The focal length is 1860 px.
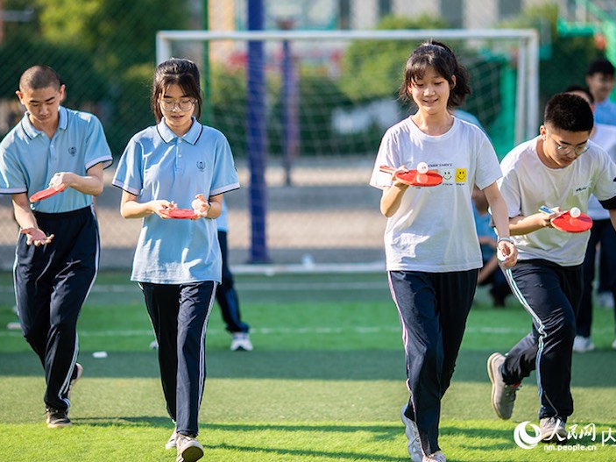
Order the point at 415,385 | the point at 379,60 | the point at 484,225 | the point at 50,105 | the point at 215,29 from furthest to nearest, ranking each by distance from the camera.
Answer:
the point at 379,60, the point at 215,29, the point at 484,225, the point at 50,105, the point at 415,385

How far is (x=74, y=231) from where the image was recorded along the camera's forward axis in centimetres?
1046

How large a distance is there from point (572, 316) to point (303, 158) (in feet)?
90.0

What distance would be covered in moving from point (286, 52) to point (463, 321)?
78.0 ft

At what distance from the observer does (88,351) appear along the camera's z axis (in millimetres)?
14537

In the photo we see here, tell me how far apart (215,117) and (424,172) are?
2181 centimetres

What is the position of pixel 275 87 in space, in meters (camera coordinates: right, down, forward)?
(-0.82, -3.62, 46.85)

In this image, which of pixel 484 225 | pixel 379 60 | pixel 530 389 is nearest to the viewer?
pixel 530 389

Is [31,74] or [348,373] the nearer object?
[31,74]

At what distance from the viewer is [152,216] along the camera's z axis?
29.9ft

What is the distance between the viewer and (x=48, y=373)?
10.2 m

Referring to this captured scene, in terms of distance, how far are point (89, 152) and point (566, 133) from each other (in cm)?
277

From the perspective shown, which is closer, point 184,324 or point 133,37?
point 184,324

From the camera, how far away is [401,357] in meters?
14.0

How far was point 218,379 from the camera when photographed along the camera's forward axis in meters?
12.6

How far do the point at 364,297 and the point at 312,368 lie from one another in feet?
20.6

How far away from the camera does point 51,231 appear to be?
411 inches

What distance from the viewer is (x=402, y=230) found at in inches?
346

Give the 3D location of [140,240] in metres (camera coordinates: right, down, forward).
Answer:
(-0.83, 0.05, 9.25)

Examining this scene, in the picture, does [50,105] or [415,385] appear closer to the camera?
[415,385]

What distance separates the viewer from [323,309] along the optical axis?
18.3 m

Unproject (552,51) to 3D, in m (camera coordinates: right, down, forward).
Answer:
(7.98, -5.86, 60.60)

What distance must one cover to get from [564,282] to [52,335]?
2.81m
